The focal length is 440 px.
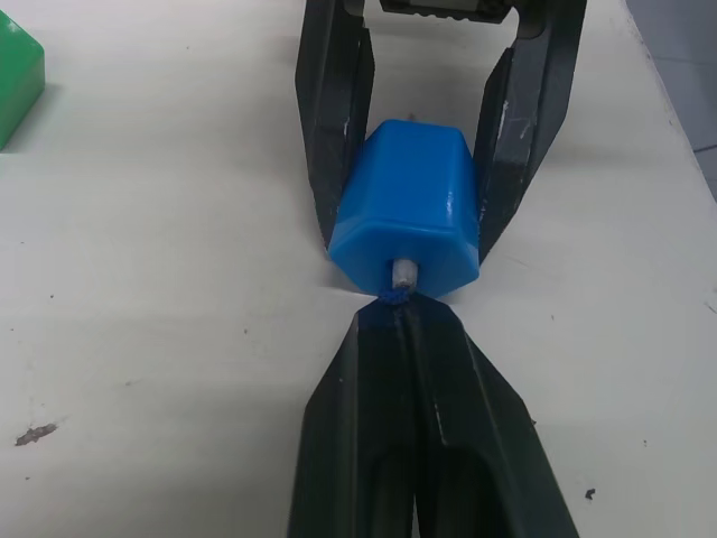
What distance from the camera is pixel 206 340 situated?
0.097 m

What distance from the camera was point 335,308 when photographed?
102 millimetres

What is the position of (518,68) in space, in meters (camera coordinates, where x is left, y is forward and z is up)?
(-0.034, 0.093, 0.042)

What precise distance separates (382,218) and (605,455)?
6.6cm

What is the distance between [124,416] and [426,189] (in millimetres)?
76

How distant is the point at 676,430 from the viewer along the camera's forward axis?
9.1 cm

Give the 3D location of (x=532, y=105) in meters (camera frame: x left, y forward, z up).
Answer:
(-0.037, 0.092, 0.034)

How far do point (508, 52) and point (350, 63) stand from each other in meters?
0.035

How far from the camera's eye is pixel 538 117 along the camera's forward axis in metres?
0.093

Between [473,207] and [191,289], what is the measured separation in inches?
2.63

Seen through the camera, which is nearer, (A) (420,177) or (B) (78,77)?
(A) (420,177)

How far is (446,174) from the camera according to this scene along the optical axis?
3.56 inches

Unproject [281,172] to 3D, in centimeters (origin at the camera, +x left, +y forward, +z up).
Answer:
(2.1, 12.2, 2.6)

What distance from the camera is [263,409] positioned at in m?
0.090

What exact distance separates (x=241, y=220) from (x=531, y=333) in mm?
76

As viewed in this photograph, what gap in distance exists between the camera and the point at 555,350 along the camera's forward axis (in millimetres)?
99

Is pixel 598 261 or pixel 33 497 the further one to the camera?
pixel 598 261

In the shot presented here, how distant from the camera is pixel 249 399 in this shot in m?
0.091

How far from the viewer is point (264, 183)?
12.0cm

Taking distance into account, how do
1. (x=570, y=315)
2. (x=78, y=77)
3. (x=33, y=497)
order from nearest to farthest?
(x=33, y=497)
(x=570, y=315)
(x=78, y=77)

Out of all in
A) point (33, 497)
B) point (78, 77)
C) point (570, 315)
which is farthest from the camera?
point (78, 77)

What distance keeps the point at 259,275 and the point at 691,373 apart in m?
0.101
